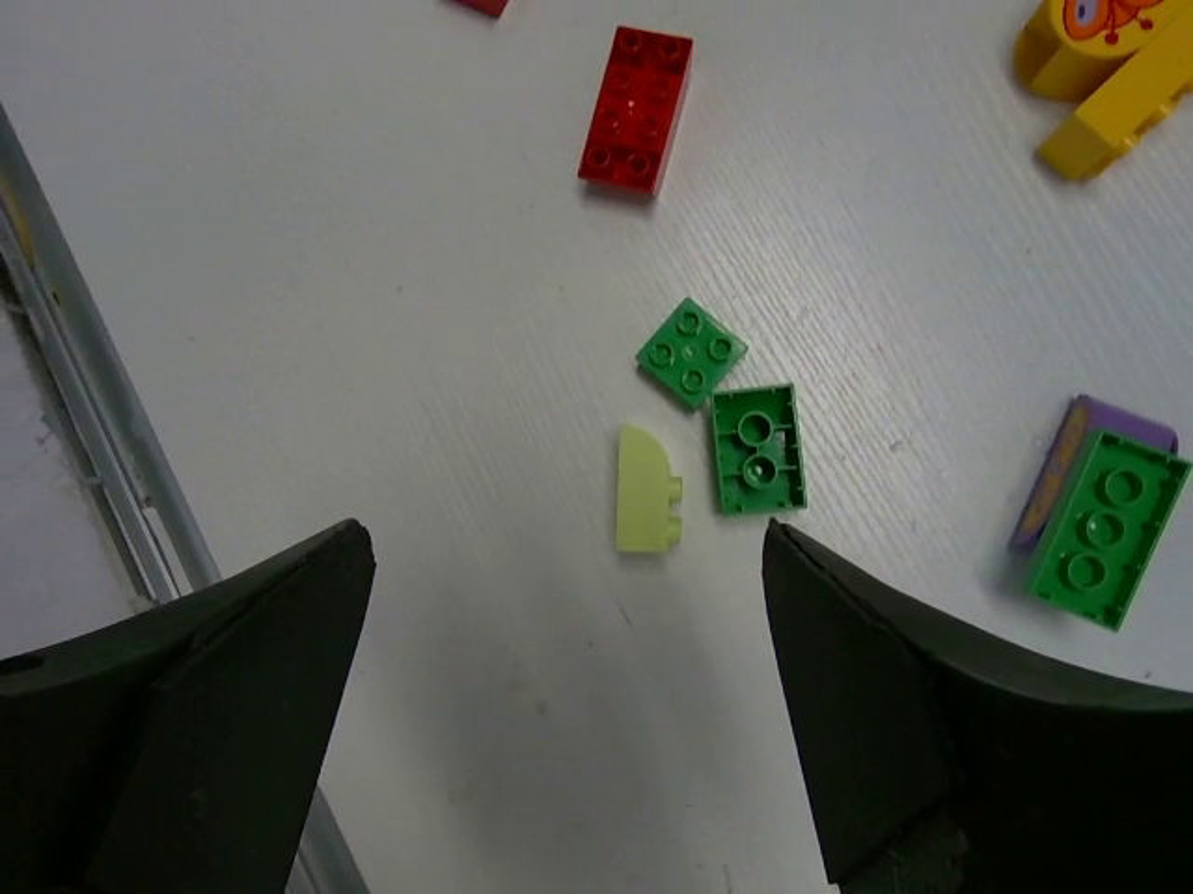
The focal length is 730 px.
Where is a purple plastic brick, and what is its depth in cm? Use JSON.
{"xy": [1087, 414], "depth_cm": 26.4}
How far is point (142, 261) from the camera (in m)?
0.338
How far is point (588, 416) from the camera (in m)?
0.307
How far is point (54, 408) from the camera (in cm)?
33.9
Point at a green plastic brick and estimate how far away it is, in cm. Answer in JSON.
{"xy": [1091, 557], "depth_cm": 25.1}
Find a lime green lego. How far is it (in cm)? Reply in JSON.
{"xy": [647, 488], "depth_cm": 27.2}
